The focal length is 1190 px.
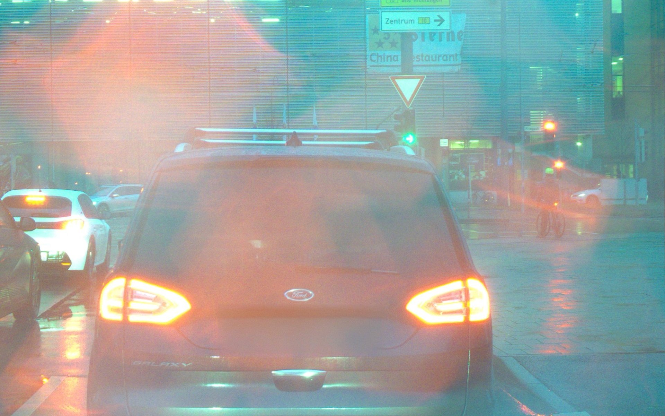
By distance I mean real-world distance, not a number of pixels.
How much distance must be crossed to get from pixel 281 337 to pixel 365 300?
37 centimetres

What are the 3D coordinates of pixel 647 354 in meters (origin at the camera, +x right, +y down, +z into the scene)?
(2.76, 1.30, 10.32)

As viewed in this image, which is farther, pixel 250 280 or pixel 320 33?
pixel 320 33

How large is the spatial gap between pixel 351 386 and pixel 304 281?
45 centimetres

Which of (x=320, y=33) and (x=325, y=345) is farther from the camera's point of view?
(x=320, y=33)

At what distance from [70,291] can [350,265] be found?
1359cm

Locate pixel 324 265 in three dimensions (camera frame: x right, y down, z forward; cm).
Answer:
(-2, 25, 475)

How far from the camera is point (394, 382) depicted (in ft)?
15.5

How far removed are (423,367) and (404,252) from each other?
1.52 feet

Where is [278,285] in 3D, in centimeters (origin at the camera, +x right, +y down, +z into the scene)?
(-21, 33, 477)

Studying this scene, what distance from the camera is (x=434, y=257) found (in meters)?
4.89

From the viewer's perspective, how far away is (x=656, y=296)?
1456cm

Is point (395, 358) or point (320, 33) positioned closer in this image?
point (395, 358)

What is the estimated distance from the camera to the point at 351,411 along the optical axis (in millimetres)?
4693

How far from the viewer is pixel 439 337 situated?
4845 millimetres

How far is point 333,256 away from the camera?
187 inches

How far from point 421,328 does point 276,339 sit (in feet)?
1.94

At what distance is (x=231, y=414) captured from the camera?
4683 millimetres

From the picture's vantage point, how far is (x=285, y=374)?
4.71 m

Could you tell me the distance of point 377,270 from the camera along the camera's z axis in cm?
478

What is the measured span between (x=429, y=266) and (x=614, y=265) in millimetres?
15060
